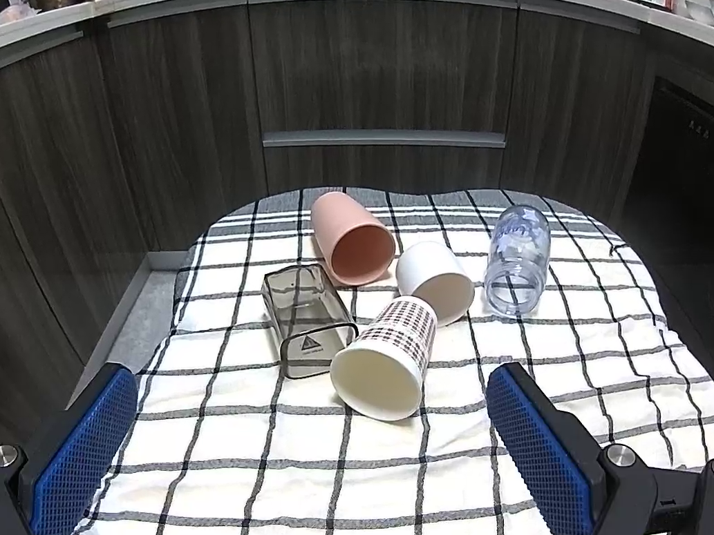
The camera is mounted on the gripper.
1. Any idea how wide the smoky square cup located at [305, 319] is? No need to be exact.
3 in
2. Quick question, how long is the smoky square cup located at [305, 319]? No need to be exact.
Estimated 4 in.
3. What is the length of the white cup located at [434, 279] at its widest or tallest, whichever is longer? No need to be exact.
I'd say 3 in.
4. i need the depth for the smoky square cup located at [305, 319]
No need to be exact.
14 in from the camera.
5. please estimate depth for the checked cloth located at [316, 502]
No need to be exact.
It's roughly 10 in from the lens.
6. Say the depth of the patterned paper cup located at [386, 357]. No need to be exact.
I'd say 11 in.
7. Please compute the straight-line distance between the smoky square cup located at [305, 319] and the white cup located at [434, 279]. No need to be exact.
Around 5 in.
